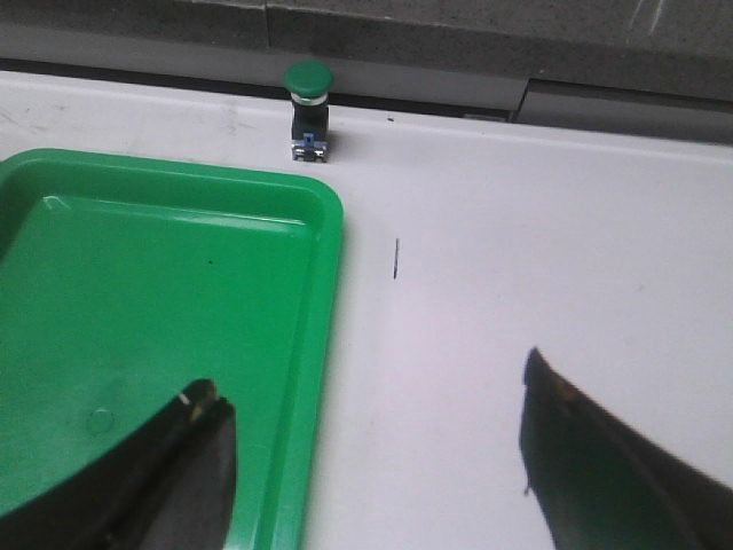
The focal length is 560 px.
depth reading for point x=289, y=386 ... 0.360 m.
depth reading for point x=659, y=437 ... 0.365 m.
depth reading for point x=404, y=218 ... 0.457 m.
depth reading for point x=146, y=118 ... 0.503 m.
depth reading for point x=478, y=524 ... 0.328 m.
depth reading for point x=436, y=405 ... 0.367 m.
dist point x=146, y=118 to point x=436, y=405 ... 0.353 m.
